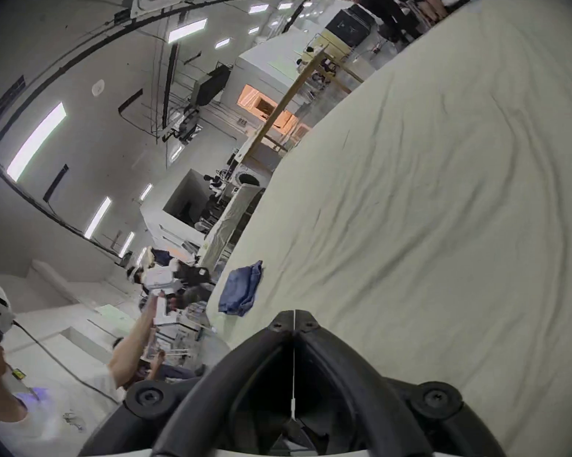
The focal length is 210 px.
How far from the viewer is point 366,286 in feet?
0.840

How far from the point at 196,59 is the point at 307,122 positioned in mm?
5579

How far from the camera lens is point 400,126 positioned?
364mm

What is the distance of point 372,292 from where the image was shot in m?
0.241

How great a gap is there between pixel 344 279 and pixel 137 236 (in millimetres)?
8880

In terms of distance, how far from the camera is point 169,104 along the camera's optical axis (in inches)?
235.73

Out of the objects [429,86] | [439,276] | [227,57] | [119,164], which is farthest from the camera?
[227,57]

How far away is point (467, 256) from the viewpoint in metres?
0.151

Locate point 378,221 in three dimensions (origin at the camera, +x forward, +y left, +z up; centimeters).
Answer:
(29.8, -14.2, 1.1)

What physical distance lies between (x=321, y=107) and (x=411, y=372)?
214.79 inches

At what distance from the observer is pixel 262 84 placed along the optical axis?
604.8cm

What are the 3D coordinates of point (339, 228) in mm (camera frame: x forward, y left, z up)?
(387, -101, 1)

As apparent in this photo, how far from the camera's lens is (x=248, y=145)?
264.4 cm

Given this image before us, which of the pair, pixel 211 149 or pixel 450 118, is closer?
pixel 450 118

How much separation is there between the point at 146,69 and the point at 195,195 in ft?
15.868

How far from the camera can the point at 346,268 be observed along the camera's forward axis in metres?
0.309

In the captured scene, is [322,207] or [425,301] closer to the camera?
[425,301]

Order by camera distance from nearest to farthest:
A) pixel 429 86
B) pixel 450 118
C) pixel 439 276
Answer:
1. pixel 439 276
2. pixel 450 118
3. pixel 429 86

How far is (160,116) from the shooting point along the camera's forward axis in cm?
539.4

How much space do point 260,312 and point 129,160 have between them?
8165 millimetres

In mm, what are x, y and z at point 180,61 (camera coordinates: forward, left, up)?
(5306, 3894, 5979)

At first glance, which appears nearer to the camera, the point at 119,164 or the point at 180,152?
the point at 119,164

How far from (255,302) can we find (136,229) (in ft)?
28.109
